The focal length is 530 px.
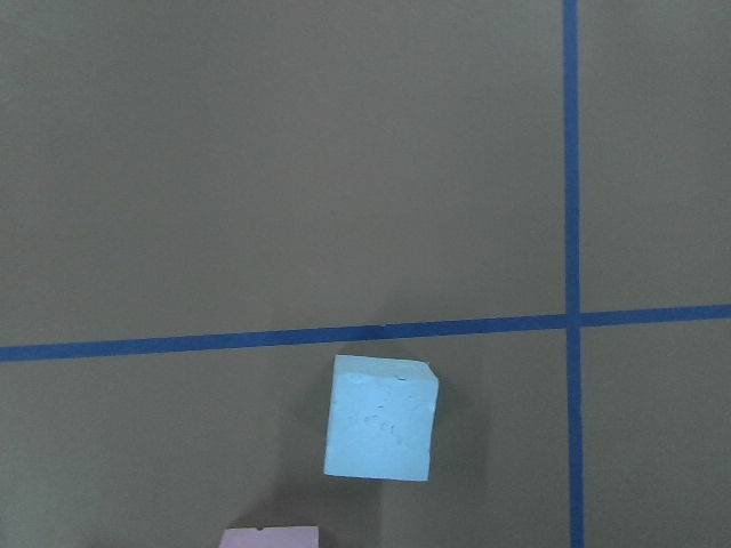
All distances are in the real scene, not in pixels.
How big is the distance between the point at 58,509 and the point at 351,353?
0.726 ft

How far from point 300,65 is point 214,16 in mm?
63

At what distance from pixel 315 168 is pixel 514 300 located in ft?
0.531

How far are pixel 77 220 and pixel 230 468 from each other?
0.192m

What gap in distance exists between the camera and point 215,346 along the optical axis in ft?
1.157

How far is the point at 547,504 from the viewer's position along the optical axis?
0.373 meters

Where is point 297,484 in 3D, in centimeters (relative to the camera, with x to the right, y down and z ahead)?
(-4.6, 14.2, 36.2)

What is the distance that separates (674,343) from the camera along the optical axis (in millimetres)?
373

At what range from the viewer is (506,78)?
1.163 feet

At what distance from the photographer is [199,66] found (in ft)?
1.120

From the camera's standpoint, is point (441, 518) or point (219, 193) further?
point (441, 518)

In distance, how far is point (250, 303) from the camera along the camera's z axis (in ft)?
1.157

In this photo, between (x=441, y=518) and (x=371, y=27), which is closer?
(x=371, y=27)

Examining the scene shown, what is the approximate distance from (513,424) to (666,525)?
139mm

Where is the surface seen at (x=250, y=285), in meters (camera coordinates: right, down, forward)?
(-0.076, 0.006, 0.352)

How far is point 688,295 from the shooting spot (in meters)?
0.372

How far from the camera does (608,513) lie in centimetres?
37.7

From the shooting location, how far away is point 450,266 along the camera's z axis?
360mm

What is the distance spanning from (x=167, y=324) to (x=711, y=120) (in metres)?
0.396

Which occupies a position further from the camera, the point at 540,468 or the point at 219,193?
the point at 540,468

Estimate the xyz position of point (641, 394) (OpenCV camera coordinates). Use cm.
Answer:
(19.5, 8.4, 37.4)
